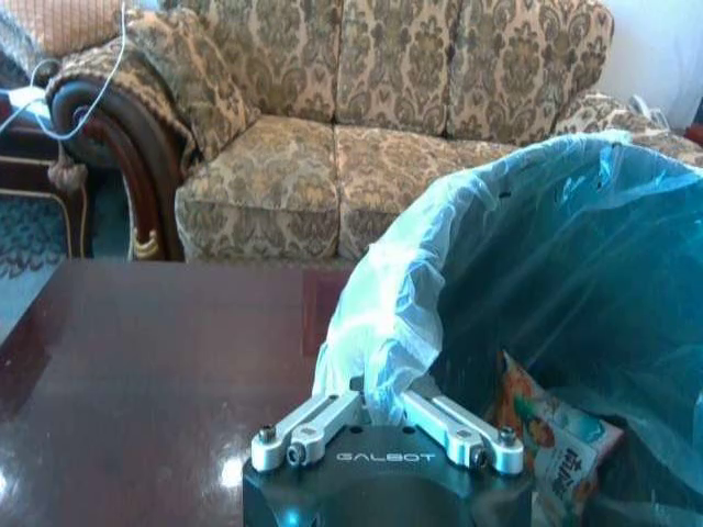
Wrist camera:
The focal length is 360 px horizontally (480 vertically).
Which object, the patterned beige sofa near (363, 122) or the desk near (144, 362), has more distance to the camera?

patterned beige sofa

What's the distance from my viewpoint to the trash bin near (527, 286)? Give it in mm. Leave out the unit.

270

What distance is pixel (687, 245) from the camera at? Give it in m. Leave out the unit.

0.231

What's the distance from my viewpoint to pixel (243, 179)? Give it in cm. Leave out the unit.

114.8

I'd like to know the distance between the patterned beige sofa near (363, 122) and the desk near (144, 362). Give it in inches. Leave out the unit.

49.5

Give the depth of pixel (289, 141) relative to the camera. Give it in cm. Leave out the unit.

137.6

